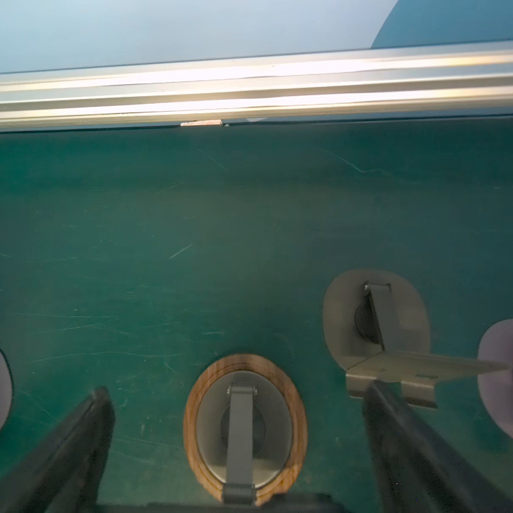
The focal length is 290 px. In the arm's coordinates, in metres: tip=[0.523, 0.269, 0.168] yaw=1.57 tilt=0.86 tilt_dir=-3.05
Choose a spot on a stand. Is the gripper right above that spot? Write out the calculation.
Stand: at (244, 426)
Spot straight below the gripper: (250, 378)
Error right in the picture ~ -0.003 m
Error up in the picture ~ -0.026 m
Picture right, in the arm's axes = (cos(yaw), sin(yaw)) = (cos(1.57), sin(1.57)) = (0.001, 1.000)
Picture up, in the arm's axes = (-sin(yaw), cos(yaw)) = (-1.000, 0.001)
Move = error right * picture right + error up * picture up = -0.003 * (0.001, 1.000) + (-0.026) * (-1.000, 0.001) = (0.026, -0.003) m
New position = tip + move = (0.523, 0.269) + (0.026, -0.003) = (0.549, 0.266) m
Length of the move = sqrt(0.026**2 + (-0.003)**2) = 0.026 m
Lined up (within 0.02 m)? 0.026 >= 0.02, so no
